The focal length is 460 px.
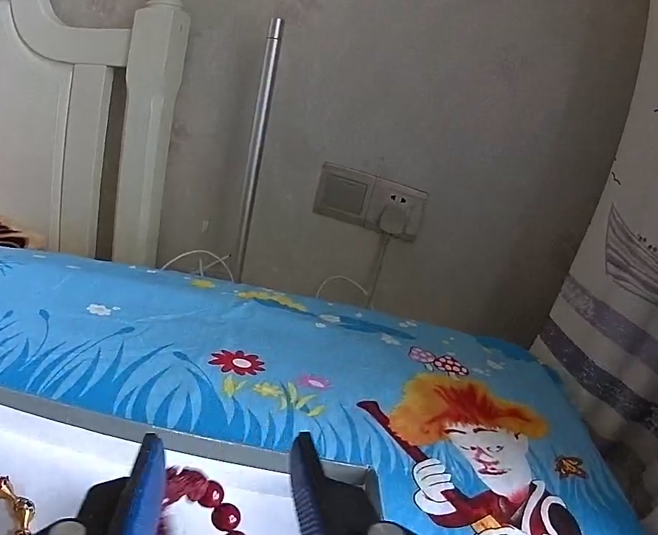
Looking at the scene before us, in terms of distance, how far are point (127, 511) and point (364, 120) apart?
28.35 inches

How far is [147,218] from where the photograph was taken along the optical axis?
0.745 meters

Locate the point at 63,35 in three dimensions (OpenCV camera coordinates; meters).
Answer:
(-0.449, -0.454, 0.658)

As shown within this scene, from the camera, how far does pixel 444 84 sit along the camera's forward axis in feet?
2.267

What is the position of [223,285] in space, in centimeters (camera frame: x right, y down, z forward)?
(-10.5, 1.8, 44.4)

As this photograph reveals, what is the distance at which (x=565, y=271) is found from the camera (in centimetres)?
75.2

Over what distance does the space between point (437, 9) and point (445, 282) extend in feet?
1.524

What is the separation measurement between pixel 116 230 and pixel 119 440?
625 mm

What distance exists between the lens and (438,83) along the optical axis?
2.269 feet

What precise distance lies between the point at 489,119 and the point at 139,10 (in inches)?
23.11

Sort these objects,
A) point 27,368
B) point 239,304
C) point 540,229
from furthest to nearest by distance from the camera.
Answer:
point 540,229 > point 239,304 > point 27,368

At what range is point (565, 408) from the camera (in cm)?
41.5

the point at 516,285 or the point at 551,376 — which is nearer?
the point at 551,376

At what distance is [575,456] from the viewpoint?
1.119 feet

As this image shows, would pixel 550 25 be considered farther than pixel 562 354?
Yes

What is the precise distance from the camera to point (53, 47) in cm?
66.5

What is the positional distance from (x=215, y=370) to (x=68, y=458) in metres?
0.136

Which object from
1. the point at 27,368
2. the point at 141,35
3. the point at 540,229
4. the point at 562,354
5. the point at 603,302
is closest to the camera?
the point at 27,368

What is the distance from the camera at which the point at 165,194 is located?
79.2cm

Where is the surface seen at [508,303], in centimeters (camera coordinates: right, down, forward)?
(33.0, 5.4, 78.4)

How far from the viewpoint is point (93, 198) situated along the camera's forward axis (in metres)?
0.755

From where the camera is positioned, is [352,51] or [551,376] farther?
[352,51]

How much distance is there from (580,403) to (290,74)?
630mm
